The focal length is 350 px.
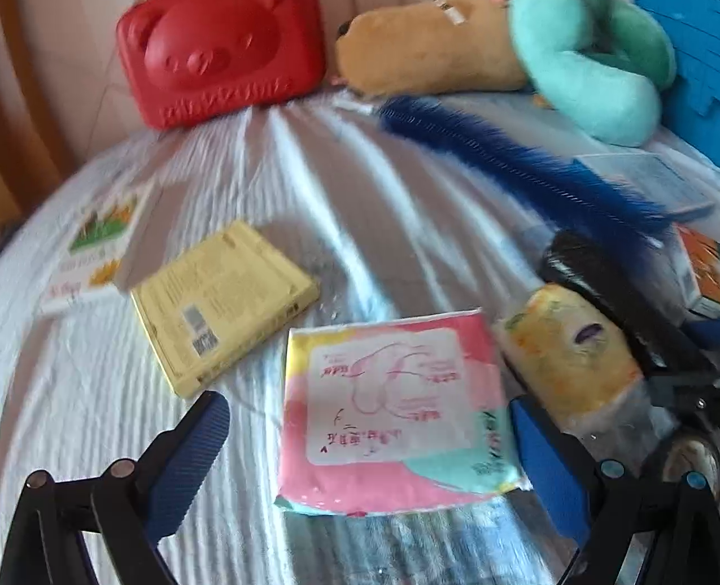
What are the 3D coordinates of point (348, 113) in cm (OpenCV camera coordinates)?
(-1.4, -22.1, 39.1)

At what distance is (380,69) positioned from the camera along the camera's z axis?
0.378 m

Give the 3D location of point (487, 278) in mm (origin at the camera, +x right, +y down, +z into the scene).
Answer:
(77, -9, 202)

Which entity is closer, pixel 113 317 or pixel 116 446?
pixel 116 446

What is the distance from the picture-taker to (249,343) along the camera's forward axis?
0.599ft

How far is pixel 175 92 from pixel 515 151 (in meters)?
0.447

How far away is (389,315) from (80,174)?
63.5 cm

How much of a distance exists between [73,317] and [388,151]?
32.4 cm

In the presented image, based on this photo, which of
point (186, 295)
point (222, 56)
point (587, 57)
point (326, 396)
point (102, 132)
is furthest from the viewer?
point (102, 132)

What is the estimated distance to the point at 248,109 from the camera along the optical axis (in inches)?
17.35

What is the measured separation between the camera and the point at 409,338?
127 millimetres

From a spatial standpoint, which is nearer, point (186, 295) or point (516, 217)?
point (186, 295)

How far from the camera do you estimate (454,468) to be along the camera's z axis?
95mm

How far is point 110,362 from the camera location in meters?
0.188

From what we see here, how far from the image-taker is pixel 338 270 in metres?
0.218

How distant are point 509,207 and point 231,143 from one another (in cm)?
32.8

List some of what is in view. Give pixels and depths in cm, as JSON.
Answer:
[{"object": "cloth-covered table", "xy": [376, 198], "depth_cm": 26.4}, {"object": "pink tissue pack", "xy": [393, 413], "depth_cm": 10.9}]

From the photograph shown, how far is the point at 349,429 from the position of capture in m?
0.107
